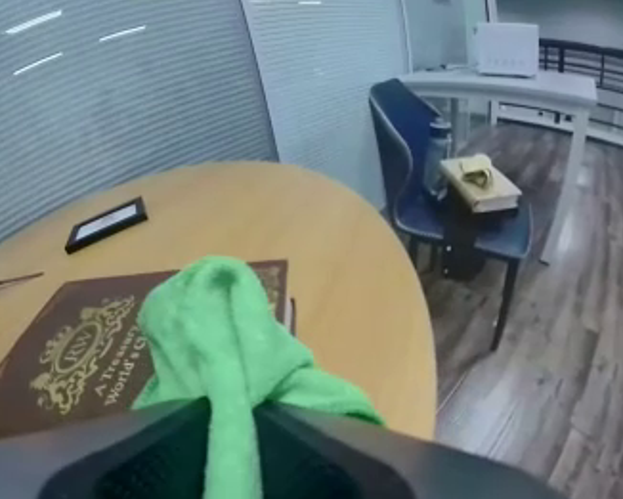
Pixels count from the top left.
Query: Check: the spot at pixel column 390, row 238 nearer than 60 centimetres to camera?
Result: yes
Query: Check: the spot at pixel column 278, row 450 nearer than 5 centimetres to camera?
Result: no
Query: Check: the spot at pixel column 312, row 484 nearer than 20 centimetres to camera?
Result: yes
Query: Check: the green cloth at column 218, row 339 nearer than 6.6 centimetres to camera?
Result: no
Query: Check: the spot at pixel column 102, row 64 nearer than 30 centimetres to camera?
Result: no
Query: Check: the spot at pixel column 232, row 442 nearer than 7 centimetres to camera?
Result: no
